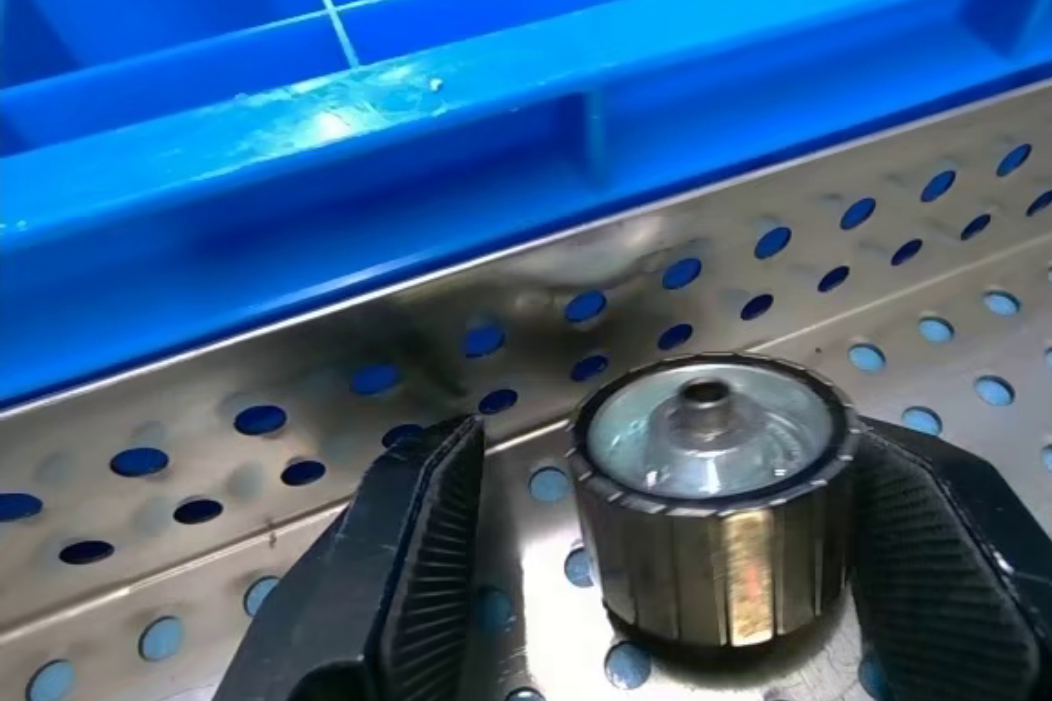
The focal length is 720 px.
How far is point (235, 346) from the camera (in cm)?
7.8
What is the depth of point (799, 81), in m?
0.094
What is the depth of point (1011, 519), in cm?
7.0
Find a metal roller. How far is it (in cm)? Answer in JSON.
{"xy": [710, 457], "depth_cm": 8.3}
